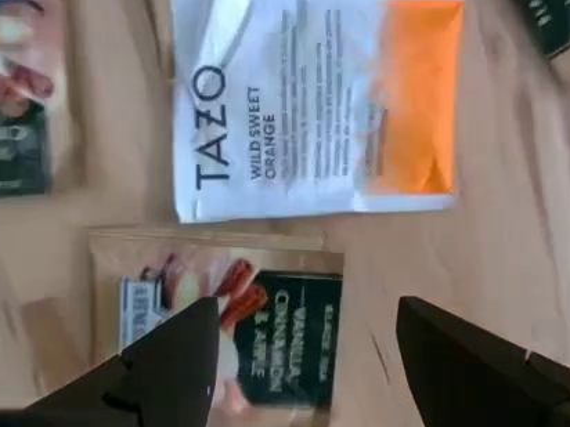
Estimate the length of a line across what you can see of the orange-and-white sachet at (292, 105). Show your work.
True size: about 8.0 cm
Endpoints: (175, 105), (454, 105)
Size in pixels = 454 - 175 = 279 px
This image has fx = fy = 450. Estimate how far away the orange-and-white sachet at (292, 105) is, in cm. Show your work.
Depth = focal length * true size / size in pixels = 450 * 8.0 / 279 = 12.9 cm
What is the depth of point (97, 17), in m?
0.128
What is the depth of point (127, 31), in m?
0.128
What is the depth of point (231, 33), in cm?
12.3
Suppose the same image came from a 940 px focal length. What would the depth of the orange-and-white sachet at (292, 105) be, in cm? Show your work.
Depth = focal length * true size / size in pixels = 940 * 8.0 / 279 = 27.0 cm
